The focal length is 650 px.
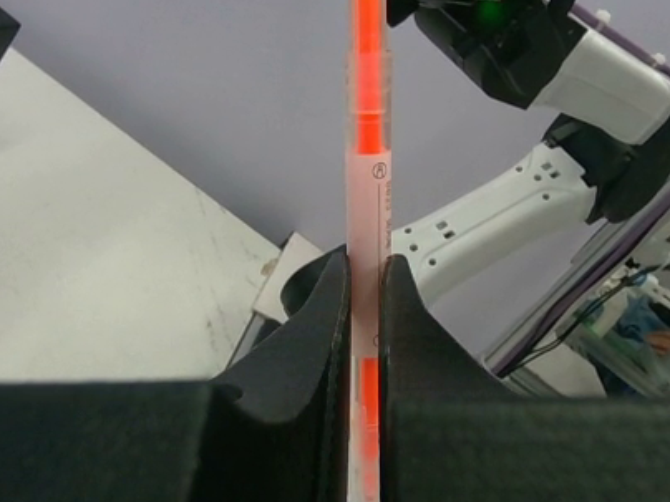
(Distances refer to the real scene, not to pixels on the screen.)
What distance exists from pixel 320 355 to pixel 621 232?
723 mm

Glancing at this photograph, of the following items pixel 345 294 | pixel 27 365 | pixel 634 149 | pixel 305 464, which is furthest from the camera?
pixel 634 149

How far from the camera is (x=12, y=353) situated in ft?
1.463

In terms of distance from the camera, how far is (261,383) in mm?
83

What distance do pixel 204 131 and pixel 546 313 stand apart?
46.9cm

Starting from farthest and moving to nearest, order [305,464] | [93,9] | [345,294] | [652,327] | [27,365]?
[652,327], [93,9], [27,365], [345,294], [305,464]

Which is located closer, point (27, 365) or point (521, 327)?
point (27, 365)

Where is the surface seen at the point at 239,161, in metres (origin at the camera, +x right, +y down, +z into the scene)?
(-0.114, -0.109, 0.790)

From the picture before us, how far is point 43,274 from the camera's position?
51.5 centimetres

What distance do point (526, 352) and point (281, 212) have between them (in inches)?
13.84

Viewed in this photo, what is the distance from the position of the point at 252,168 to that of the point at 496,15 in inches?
20.62

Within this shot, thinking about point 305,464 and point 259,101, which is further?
point 259,101

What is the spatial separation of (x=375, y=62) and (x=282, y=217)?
68.4 cm

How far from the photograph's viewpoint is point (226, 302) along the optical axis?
2.095ft

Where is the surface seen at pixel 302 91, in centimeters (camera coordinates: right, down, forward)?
(-3.7, -18.6, 74.9)

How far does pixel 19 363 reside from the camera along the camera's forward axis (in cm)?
44.3

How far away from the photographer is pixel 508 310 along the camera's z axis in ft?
2.675

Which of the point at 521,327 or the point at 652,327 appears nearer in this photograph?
the point at 521,327

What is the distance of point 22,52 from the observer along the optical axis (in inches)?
30.51

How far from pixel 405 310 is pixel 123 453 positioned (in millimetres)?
78

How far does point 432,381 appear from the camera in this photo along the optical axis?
0.081 meters

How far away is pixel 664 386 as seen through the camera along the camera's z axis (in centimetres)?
133.7

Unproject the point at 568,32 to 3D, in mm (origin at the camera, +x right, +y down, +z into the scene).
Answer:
(125, -118, 329)
